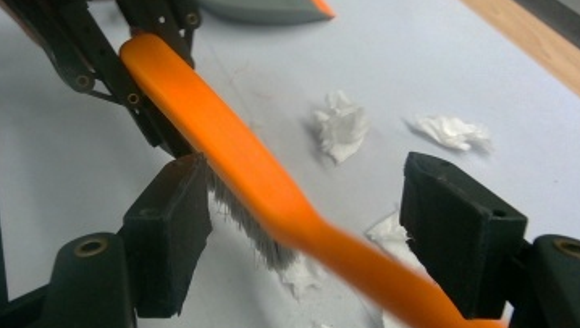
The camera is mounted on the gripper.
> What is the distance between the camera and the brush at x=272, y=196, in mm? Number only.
116
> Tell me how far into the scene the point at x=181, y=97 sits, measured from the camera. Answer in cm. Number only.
14.4
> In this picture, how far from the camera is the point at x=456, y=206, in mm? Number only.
78
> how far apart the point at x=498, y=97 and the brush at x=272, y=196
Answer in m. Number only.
0.310
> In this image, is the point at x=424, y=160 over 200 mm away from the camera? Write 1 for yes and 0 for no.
0
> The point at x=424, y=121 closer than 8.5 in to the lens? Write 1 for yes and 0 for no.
0
